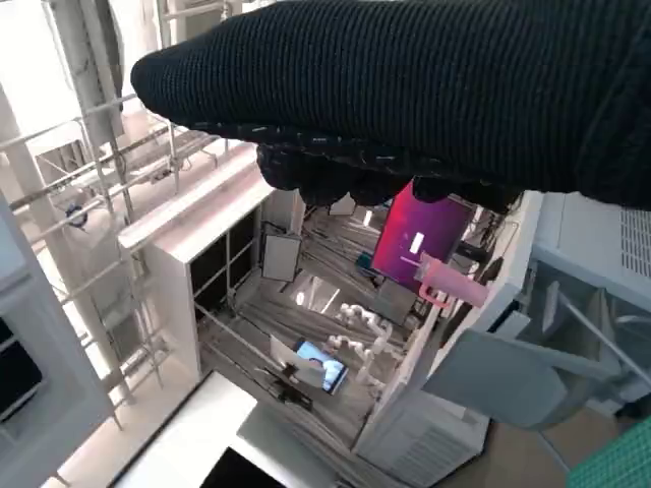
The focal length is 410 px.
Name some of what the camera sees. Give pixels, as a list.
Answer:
- glove (407, 92)

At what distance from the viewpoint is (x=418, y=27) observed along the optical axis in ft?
0.208

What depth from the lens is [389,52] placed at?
65 millimetres
